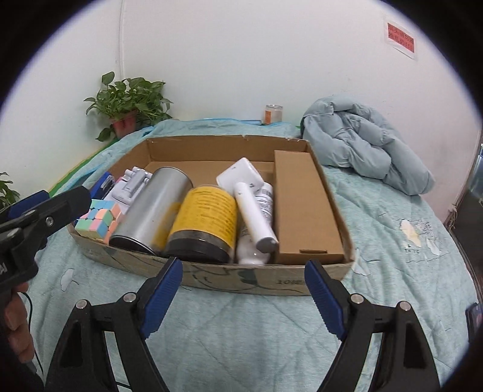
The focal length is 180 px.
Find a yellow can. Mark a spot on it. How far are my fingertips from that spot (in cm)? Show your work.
Where the fingertips would meet: pixel (245, 257), depth ~ 12.9 cm
Yellow can: pixel (203, 230), depth ~ 19.5 cm
Forward = object depth - fingertip depth = 19.5 - 12.9 = 6.6 cm
Right of the fingertips ~ -4.4 cm
Down from the fingertips ~ -1.1 cm
Distance = sqrt(forward**2 + right**2 + down**2) = sqrt(6.6**2 + (-4.4)**2 + (-1.1)**2) = 8.0 cm
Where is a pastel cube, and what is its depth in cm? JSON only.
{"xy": [98, 229], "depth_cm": 18.1}
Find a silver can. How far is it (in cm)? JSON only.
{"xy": [145, 228], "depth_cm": 20.6}
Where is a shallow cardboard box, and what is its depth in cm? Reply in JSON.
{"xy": [202, 157], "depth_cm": 48.4}
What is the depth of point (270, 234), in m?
0.20
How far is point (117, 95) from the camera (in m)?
0.61
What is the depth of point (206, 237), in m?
0.19
